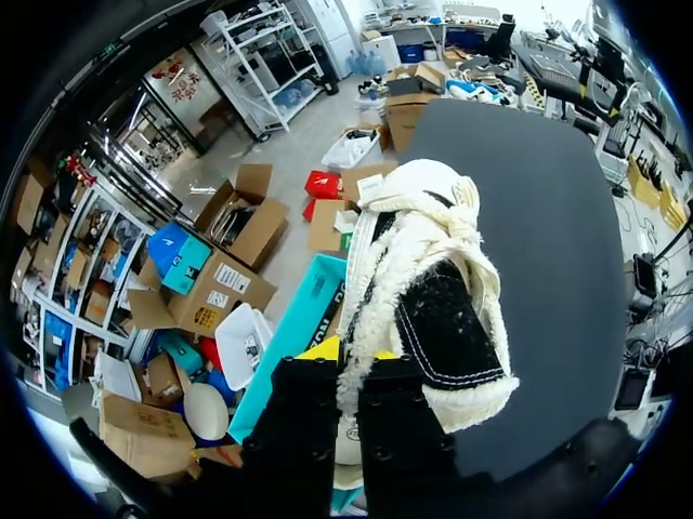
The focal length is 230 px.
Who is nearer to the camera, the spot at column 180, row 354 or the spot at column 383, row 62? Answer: The spot at column 180, row 354.
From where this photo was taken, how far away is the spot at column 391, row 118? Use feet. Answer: Around 4.3 ft.
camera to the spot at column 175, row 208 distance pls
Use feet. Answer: Around 5.6 ft.
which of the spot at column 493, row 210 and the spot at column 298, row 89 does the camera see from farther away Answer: The spot at column 298, row 89.
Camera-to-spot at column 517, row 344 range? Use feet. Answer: Around 1.0 ft.
